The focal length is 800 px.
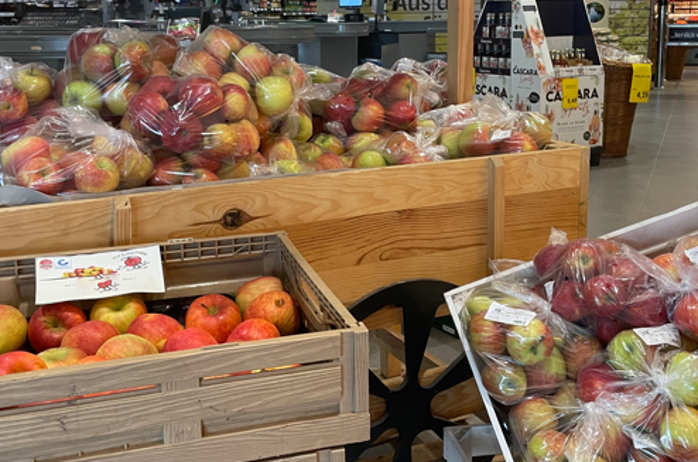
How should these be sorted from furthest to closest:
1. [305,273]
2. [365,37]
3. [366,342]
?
[365,37]
[305,273]
[366,342]

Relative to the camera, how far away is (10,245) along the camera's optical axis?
1457 mm

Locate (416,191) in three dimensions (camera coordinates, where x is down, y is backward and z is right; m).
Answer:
(-0.09, -1.80, 0.15)

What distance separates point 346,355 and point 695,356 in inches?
22.1

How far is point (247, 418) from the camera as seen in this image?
44.3 inches

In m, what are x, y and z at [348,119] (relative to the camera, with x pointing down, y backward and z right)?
(-0.30, -2.11, 0.00)

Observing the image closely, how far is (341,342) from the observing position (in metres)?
1.13

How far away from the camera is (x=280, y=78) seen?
6.10 feet

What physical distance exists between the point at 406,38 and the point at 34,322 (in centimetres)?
958

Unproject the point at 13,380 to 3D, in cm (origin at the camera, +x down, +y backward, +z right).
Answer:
(19, -100, -42)

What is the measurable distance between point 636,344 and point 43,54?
225 inches

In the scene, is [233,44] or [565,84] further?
[565,84]

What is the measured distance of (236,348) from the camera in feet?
3.58

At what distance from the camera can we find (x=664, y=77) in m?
14.8

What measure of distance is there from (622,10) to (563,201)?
787 centimetres

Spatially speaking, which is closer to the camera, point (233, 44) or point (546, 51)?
point (233, 44)

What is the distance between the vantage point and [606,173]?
6098 mm

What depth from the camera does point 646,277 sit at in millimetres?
1414

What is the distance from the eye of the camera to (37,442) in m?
1.03

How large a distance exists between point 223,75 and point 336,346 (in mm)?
908

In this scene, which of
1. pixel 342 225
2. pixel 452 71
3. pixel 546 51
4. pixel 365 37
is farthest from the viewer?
pixel 365 37

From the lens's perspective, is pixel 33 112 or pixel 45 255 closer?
pixel 45 255

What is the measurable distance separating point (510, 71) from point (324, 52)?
336 centimetres
